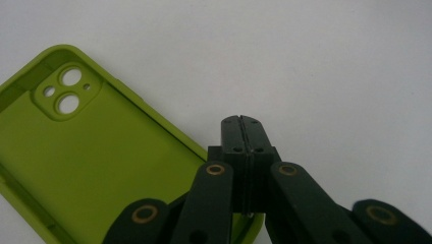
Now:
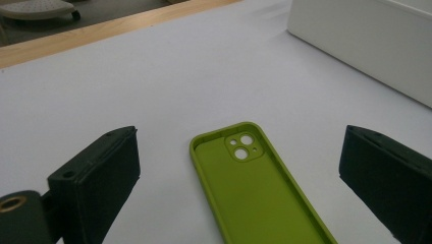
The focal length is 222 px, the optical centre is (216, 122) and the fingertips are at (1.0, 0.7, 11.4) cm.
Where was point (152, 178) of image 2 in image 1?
out of view
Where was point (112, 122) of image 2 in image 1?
out of view
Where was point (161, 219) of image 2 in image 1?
out of view
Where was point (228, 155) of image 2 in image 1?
[44, 116]
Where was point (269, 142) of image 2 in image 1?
[100, 68]
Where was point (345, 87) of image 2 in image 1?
out of view
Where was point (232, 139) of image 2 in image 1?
[48, 87]
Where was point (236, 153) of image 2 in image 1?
[62, 105]
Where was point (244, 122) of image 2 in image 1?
[46, 50]
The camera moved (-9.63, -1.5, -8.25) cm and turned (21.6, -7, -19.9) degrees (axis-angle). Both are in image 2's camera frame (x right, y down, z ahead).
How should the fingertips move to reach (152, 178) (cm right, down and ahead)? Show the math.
Same point in image 1: out of view, so can't triangulate
Estimated depth ≈ 19.7 cm
Right of the camera = (x - centre x) * depth / focal length = (152 - 216) * 19.7 / 222 = -5.7 cm
Down from the camera = (y - centre y) * depth / focal length = (178 - 122) * 19.7 / 222 = 5.0 cm
Offset = (right, down, depth) - fingertips = (-5.7, 5.0, 19.7) - (1.0, 0.7, 11.4) = (-6.7, 4.3, 8.3) cm
Would the fingertips close on that exact spot? no
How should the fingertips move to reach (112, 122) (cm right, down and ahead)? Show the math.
Same point in image 1: out of view, so can't triangulate
Estimated depth ≈ 23.5 cm
Right of the camera = (x - centre x) * depth / focal length = (112 - 216) * 23.5 / 222 = -11.0 cm
Down from the camera = (y - centre y) * depth / focal length = (122 - 122) * 23.5 / 222 = 0.0 cm
Offset = (right, down, depth) - fingertips = (-11.0, 0.0, 23.5) - (1.0, 0.7, 11.4) = (-12.0, -0.7, 12.1) cm
Would the fingertips close on that exact spot? no
